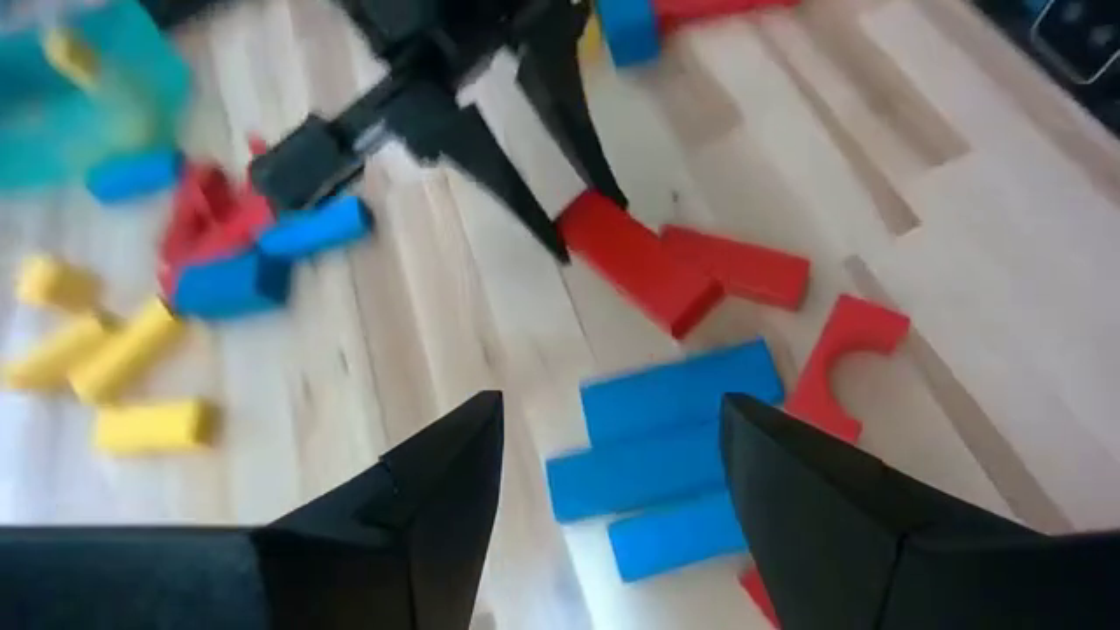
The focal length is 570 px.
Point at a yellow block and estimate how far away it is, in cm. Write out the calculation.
Pixel: (149, 333)
Edges: (79, 398), (172, 313)
Apparent size = sqrt((172 - 79)**2 + (398 - 313)**2) = 126 px
Physical size ~ 7.6 cm
Distance = focal length * physical size / apparent size = 570 * 7.6 / 126 = 34.4 cm
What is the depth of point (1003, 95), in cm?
29.2
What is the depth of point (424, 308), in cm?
33.5
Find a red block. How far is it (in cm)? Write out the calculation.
Pixel: (674, 294)
Edges: (616, 288), (656, 237)
Apparent size = sqrt((656 - 616)**2 + (288 - 237)**2) = 65 px
Physical size ~ 2.4 cm
Distance = focal length * physical size / apparent size = 570 * 2.4 / 65 = 21.0 cm
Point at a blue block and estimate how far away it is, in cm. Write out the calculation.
Pixel: (683, 534)
Edges: (668, 507), (684, 566)
Apparent size = sqrt((684 - 668)**2 + (566 - 507)**2) = 61 px
Physical size ~ 2.4 cm
Distance = focal length * physical size / apparent size = 570 * 2.4 / 61 = 22.4 cm
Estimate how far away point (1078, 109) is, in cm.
27.9
